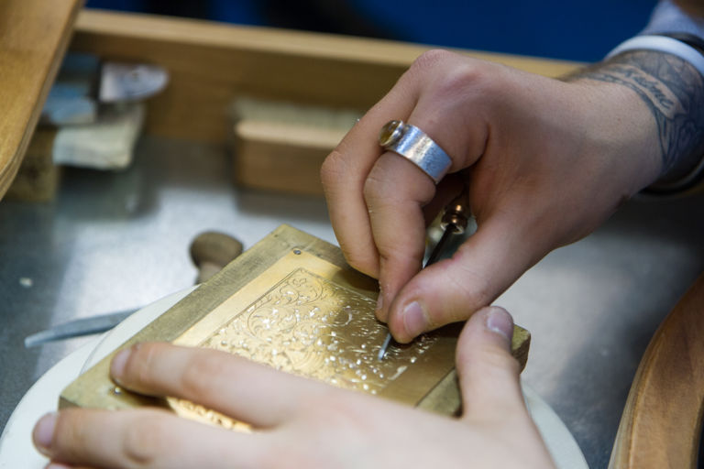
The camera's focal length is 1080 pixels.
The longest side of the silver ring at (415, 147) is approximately 2.5 cm.
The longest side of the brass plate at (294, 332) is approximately 14.1 cm.
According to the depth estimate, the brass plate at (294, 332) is 33.1 cm from the camera.
